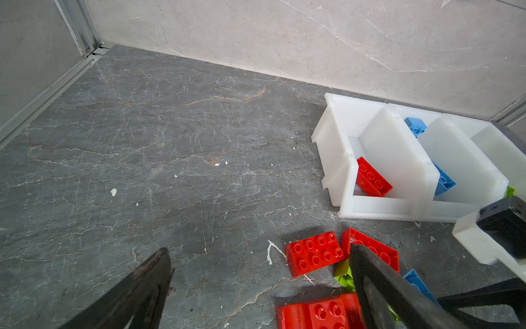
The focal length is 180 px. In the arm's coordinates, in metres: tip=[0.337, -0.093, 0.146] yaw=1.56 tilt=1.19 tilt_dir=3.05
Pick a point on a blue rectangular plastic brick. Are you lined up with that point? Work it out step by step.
Blue rectangular plastic brick: pixel (415, 124)
Going straight down, the gripper lands at: (238, 297)
Gap right in the image: about 0.295 m
Gap up in the image: about 0.233 m
Image right, in the arm's axes = (cos(yaw), sin(yaw)) = (cos(1.56), sin(1.56)) = (0.011, 1.000)
Image up, in the arm's axes = (-sin(yaw), cos(yaw)) = (-1.000, 0.011)
Move = gap right * image right + gap up * image up = 0.295 * (0.011, 1.000) + 0.233 * (-1.000, 0.011) = (-0.230, 0.298) m
Goal = tip + move = (0.337, -0.093) + (-0.230, 0.298) = (0.107, 0.205) m
Distance to move = sqrt((-0.230)^2 + 0.298^2) = 0.376 m
Lined up (within 0.02 m)? 0.376 >= 0.02, so no
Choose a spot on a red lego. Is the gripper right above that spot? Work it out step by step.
Red lego: pixel (313, 252)
Going straight down, the gripper lands at: (238, 297)
Gap right in the image: about 0.083 m
Gap up in the image: about 0.038 m
Image right, in the arm's axes = (cos(yaw), sin(yaw)) = (cos(1.56), sin(1.56)) = (0.011, 1.000)
Image up, in the arm's axes = (-sin(yaw), cos(yaw)) = (-1.000, 0.011)
Move = gap right * image right + gap up * image up = 0.083 * (0.011, 1.000) + 0.038 * (-1.000, 0.011) = (-0.037, 0.083) m
Goal = tip + move = (0.337, -0.093) + (-0.037, 0.083) = (0.300, -0.010) m
Distance to move = sqrt((-0.037)^2 + 0.083^2) = 0.091 m
Lined up (within 0.02 m)? 0.091 >= 0.02, so no
